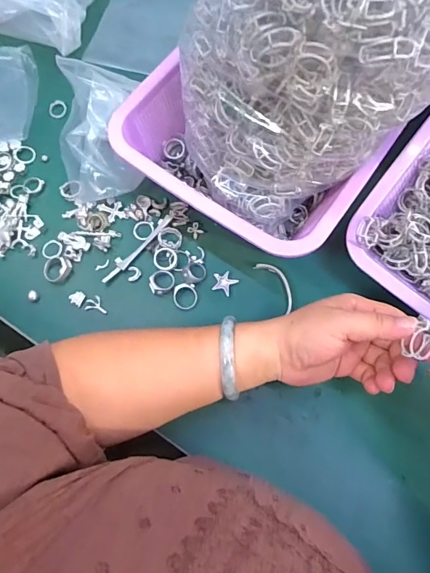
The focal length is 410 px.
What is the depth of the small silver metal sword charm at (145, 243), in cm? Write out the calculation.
Opposite edges: (172, 215), (105, 283)
Physical size ≈ 9.8 cm
Apparent size = √((172 - 105)² + (283 - 215)²) = 95 px
Distance = focal length × physical size / apparent size = 410 × 9.8 / 95 = 42.3 cm
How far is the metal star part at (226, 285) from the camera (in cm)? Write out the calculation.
Opposite edges: (214, 273), (238, 283)
Physical size ≈ 2.6 cm
Apparent size = √((238 - 214)² + (283 - 273)²) = 26 px
Distance = focal length × physical size / apparent size = 410 × 2.6 / 26 = 41.0 cm
